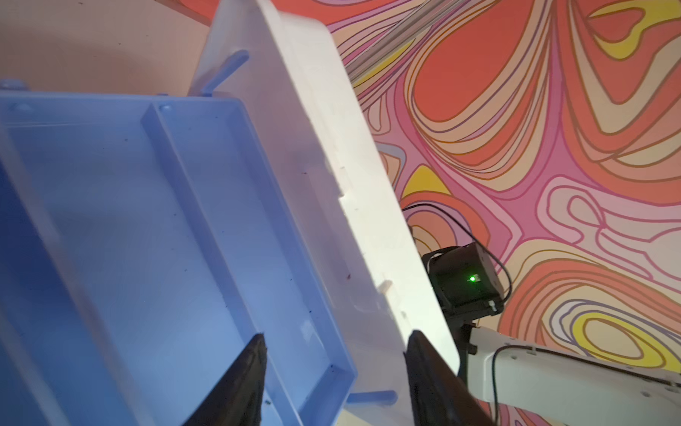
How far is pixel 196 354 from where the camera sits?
0.458ft

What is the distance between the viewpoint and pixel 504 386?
278 millimetres

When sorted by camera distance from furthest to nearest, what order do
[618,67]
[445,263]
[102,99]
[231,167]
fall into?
[618,67] → [445,263] → [231,167] → [102,99]

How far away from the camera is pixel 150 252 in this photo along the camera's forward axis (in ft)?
0.43

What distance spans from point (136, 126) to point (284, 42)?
0.311 feet

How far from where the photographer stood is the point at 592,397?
9.71 inches

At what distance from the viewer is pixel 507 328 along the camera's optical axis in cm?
57.1

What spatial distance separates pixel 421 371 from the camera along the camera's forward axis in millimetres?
76

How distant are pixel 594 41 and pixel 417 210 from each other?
42.7 centimetres

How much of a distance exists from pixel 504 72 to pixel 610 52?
0.15 meters

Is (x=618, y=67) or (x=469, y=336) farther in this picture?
(x=618, y=67)

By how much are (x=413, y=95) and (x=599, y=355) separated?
0.62m

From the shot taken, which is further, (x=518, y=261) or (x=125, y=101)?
(x=518, y=261)

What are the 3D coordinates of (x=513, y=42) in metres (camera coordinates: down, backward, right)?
(-0.323, -0.507, 0.350)

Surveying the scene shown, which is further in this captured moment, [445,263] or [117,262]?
[445,263]

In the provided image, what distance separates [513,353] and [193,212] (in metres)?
0.34

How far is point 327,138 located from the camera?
12.9 centimetres

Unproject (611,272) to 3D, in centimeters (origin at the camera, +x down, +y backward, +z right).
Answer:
(10.1, -47.2, 49.2)

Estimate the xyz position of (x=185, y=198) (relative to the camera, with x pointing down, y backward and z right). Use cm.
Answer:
(-0.8, -14.4, -9.0)

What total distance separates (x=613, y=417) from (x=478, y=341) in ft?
0.37

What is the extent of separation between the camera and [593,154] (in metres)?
0.47

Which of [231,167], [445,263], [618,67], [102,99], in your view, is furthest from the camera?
[618,67]

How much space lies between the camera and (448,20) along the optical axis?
0.56 metres
